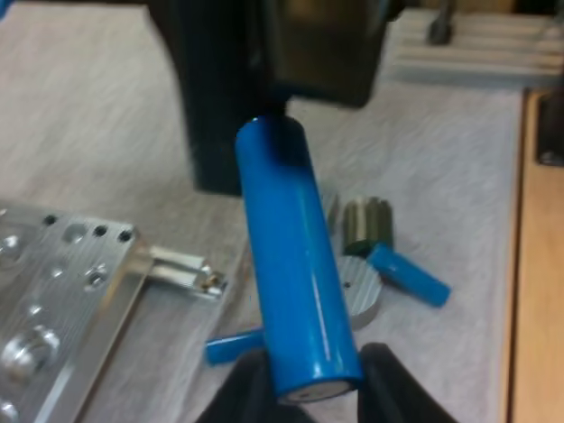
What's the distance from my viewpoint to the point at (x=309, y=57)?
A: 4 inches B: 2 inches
A
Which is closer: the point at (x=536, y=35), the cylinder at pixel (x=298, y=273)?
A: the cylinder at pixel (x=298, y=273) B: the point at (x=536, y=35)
A
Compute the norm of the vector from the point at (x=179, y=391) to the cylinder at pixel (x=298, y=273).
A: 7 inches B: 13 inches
B
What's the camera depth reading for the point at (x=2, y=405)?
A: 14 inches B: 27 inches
A
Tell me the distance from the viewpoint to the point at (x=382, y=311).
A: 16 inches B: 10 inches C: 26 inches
A
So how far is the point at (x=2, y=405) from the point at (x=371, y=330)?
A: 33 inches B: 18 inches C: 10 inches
C
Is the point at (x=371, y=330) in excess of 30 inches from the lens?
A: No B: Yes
A
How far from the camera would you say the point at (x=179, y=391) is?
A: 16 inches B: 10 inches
A
